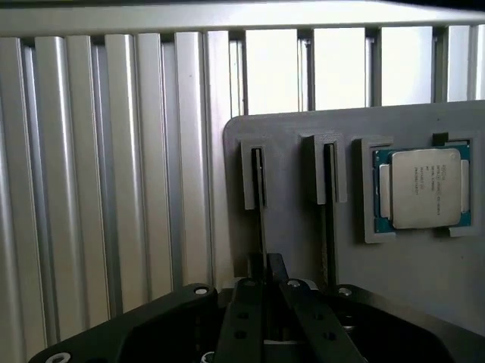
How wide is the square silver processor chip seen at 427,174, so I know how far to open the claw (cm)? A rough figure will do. I'd say 4 centimetres.
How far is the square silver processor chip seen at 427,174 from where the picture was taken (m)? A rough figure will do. That's 0.16 metres.
